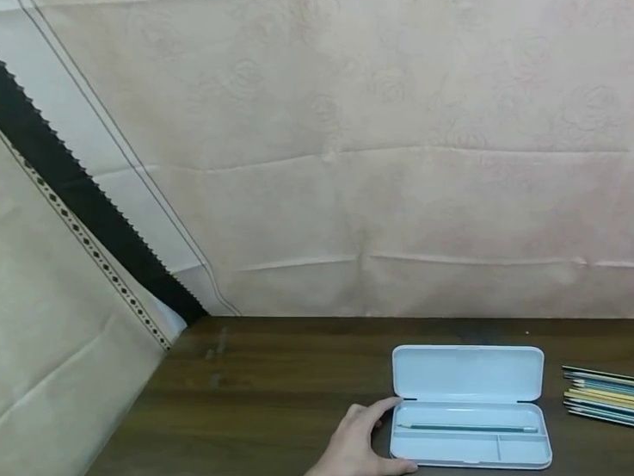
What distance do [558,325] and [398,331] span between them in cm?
27.8

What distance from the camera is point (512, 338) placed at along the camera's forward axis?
0.614 metres

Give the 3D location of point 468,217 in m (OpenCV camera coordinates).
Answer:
(0.201, -0.032, 0.522)

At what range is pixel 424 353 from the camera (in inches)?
20.95

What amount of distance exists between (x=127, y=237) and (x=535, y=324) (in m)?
0.654

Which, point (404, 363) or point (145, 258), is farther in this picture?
point (145, 258)

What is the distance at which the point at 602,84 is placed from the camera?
0.364m

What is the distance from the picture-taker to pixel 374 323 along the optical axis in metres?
0.714

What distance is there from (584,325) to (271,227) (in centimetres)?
54.5

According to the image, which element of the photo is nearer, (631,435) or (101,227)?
(631,435)

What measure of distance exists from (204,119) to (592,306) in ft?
2.072

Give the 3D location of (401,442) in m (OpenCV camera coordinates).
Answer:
(0.108, 0.293, 0.500)

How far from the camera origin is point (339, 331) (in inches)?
28.06

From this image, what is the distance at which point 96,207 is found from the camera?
0.606 meters

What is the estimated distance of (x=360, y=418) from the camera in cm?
50.9

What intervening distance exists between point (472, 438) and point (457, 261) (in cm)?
26.8

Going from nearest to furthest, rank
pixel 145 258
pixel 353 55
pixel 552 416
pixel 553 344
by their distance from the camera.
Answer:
pixel 353 55
pixel 552 416
pixel 553 344
pixel 145 258

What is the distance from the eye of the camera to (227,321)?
0.809 metres

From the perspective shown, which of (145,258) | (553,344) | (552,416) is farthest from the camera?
(145,258)

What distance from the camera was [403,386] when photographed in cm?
54.7

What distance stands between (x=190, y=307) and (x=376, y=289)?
13.46 inches

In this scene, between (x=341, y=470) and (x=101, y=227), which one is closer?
(x=341, y=470)

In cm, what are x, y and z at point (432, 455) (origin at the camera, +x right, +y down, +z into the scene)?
(14.0, 29.9, 47.1)
